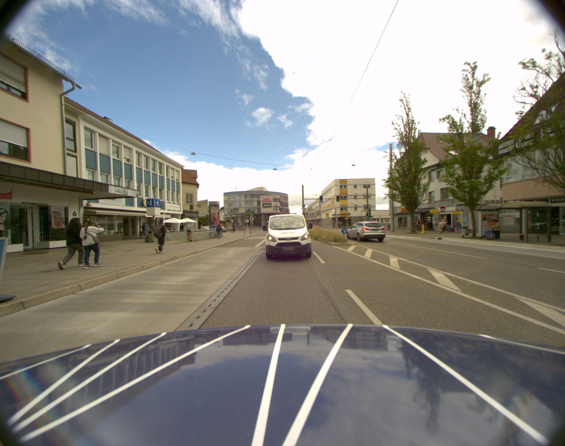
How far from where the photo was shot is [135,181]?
65.7ft

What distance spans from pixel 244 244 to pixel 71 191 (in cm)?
1034

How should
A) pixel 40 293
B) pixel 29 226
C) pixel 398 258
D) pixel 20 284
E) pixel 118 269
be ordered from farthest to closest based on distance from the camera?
pixel 29 226 → pixel 398 258 → pixel 118 269 → pixel 20 284 → pixel 40 293

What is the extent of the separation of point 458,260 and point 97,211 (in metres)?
23.6

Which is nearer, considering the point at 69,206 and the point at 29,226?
the point at 29,226

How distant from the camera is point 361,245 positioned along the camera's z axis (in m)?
13.3

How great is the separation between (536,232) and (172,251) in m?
28.7

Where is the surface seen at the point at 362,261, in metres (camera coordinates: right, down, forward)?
(3.15, 1.44, 7.95)

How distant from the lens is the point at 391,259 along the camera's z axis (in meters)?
8.10

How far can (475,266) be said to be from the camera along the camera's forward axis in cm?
682

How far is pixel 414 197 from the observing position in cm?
2370

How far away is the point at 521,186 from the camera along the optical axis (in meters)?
17.0

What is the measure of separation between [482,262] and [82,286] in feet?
41.8

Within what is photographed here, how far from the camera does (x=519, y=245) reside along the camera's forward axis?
1243 cm

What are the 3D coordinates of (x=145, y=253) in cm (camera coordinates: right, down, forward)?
(-740, 151, 1067)

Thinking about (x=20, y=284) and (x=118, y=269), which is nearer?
(x=20, y=284)

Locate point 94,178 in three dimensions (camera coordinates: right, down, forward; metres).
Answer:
(-15.35, -3.83, 16.08)

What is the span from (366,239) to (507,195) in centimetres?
1591

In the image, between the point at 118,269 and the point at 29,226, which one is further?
the point at 29,226

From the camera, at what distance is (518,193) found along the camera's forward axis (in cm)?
1727

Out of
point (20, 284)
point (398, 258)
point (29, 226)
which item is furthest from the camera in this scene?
point (29, 226)

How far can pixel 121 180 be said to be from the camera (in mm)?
18604

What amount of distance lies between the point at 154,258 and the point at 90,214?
40.6ft
